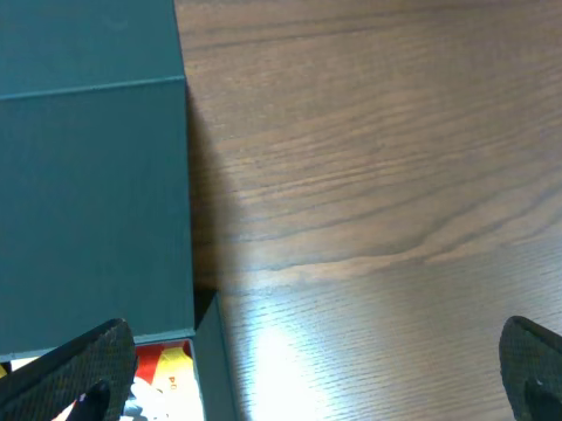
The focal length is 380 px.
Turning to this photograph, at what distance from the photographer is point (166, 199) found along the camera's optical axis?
25.4 centimetres

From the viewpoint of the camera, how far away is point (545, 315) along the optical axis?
1.037ft

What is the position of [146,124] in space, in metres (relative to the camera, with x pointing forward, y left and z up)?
(0.277, 0.094, 0.061)

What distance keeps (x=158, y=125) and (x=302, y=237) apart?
5.37 inches

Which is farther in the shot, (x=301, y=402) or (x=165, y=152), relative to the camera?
(x=301, y=402)

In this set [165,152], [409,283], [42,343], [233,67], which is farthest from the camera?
[409,283]

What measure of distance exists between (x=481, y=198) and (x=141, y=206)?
261 mm

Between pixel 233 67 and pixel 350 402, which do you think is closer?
pixel 233 67

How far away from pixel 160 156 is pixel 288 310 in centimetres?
15.7

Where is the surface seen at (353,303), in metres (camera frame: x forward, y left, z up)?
(0.315, -0.061, -0.078)

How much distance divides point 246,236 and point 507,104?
0.775ft

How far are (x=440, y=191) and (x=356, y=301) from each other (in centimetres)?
11.5

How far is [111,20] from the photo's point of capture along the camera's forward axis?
0.284m

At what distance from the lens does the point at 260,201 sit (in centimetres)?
30.3

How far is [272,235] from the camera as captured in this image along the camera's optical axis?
1.007 ft

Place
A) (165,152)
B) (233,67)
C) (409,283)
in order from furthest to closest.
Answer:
(409,283)
(233,67)
(165,152)

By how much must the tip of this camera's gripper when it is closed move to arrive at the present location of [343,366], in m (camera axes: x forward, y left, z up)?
(0.228, -0.047, -0.100)

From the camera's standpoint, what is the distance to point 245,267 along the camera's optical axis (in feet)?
1.019

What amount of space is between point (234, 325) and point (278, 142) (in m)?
0.154

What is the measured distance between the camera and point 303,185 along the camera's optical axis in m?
0.301

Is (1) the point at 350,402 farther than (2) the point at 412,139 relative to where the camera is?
Yes

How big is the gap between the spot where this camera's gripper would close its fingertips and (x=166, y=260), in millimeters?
165

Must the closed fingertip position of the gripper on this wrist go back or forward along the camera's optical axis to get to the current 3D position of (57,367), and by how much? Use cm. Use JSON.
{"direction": "back", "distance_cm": 2.2}

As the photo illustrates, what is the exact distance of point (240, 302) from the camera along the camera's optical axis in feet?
1.032

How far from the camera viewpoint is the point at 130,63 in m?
0.289

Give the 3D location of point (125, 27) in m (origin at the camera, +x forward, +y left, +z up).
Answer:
(0.285, 0.113, 0.134)

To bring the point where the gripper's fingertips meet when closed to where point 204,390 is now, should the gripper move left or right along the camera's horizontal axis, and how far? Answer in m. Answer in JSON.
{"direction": "left", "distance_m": 0.055}
